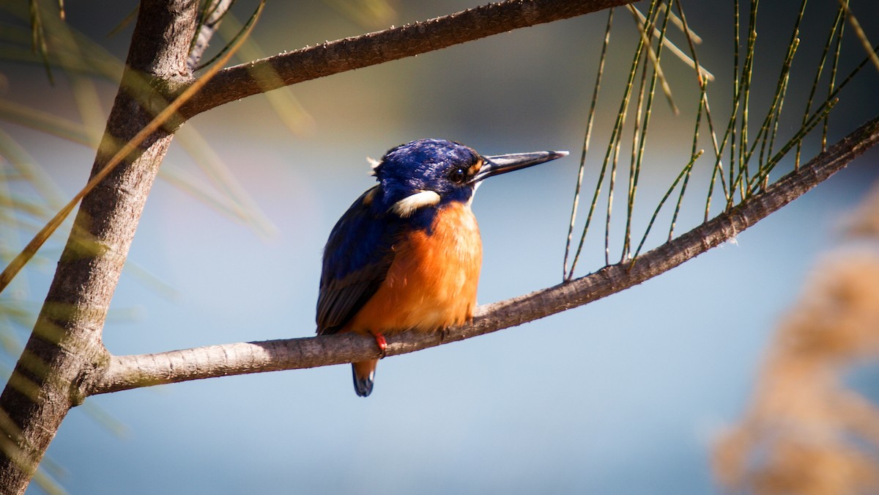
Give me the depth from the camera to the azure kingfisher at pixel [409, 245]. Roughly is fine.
0.54 metres
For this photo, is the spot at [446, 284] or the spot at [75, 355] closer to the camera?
the spot at [75, 355]
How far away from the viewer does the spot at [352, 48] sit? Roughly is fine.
0.36 metres
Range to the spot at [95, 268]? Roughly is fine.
0.36 metres
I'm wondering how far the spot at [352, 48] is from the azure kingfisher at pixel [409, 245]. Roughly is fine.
0.19 metres
